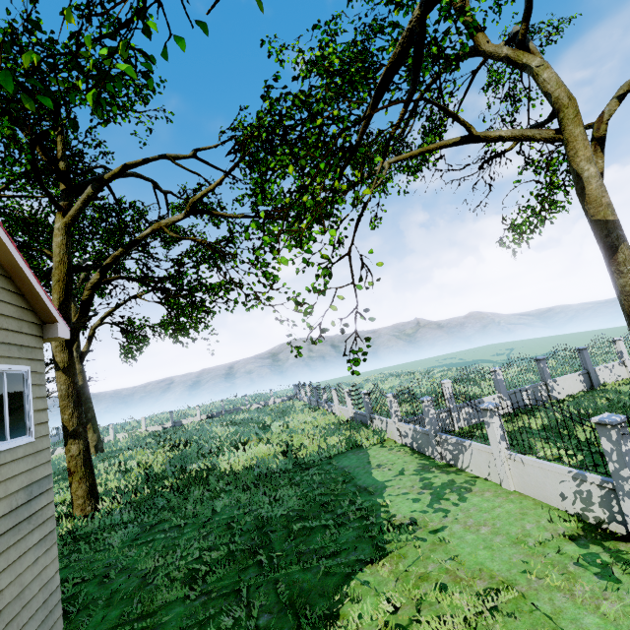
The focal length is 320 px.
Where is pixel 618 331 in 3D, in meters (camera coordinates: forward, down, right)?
(52.03, 2.68, 50.16)

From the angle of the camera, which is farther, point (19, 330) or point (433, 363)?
point (433, 363)

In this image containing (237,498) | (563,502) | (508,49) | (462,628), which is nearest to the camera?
(462,628)

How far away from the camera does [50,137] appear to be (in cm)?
1852

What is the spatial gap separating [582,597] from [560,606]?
1.47 feet

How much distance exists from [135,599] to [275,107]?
1519 cm

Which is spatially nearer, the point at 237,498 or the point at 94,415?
the point at 237,498

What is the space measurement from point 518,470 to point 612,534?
225 cm

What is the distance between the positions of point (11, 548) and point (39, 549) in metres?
0.78

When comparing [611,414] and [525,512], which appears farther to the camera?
[525,512]

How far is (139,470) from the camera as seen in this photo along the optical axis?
18703mm

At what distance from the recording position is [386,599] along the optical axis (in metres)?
5.79

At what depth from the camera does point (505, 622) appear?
4.88 metres

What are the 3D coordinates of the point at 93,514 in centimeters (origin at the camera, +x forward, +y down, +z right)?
(1313, 831, -925)

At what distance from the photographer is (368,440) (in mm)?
16469

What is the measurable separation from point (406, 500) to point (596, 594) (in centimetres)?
474

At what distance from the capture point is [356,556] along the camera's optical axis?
7.07m

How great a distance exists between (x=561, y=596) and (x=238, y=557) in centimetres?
680

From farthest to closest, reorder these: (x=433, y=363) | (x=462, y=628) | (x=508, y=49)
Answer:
(x=433, y=363) > (x=508, y=49) > (x=462, y=628)

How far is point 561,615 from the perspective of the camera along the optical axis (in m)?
4.81

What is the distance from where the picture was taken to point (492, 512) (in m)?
7.86

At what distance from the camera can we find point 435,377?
35250 millimetres

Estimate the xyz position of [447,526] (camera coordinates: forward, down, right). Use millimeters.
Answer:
(7668, 5140, 3223)
